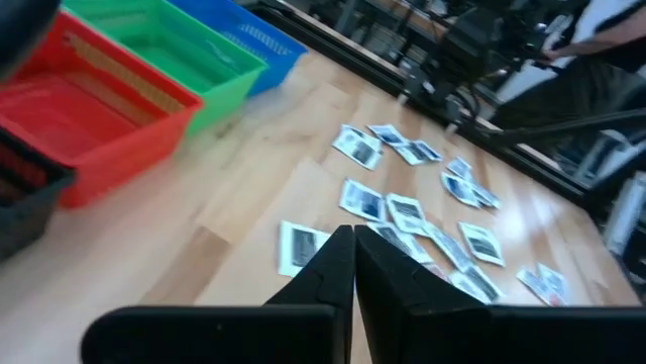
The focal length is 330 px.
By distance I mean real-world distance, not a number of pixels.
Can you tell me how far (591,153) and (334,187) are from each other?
2399 mm

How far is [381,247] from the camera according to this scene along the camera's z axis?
87 millimetres

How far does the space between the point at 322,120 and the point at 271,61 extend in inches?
4.00

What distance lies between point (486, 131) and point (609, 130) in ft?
0.626

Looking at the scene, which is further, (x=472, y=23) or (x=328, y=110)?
(x=472, y=23)

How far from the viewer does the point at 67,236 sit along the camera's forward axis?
195 mm

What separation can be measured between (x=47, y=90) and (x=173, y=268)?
0.626 feet

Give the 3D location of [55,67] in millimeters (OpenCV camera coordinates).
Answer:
(-228, -99, 273)

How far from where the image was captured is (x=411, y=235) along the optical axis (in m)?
0.335

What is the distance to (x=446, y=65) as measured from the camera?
577 millimetres

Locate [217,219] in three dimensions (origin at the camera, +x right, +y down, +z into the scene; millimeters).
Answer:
(-82, 27, 250)

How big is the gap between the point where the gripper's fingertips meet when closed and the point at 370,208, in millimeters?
231

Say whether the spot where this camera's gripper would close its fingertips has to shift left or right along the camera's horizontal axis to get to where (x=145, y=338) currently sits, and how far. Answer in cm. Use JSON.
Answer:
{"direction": "left", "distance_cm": 3.0}

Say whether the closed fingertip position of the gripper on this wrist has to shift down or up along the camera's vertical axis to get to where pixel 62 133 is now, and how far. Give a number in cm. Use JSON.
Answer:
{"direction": "up", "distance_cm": 5.7}

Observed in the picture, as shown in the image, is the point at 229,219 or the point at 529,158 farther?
the point at 529,158

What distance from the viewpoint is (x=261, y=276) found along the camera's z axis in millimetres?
232

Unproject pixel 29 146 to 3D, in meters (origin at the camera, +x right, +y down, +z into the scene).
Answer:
(-0.149, -0.020, 0.164)

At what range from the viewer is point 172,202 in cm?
24.4

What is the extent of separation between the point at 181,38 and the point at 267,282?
288 millimetres

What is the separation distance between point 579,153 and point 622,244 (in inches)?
78.94

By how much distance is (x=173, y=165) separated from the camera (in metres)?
0.269

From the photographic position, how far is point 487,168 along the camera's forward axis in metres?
0.556

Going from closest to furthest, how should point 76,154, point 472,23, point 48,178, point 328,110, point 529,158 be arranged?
1. point 48,178
2. point 76,154
3. point 328,110
4. point 472,23
5. point 529,158

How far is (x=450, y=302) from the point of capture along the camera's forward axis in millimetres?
58

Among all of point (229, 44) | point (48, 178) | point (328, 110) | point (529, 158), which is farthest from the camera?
point (529, 158)

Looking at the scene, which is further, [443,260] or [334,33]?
[334,33]

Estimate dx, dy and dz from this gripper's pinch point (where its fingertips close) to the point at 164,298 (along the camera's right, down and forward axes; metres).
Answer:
(-0.106, 0.048, 0.084)
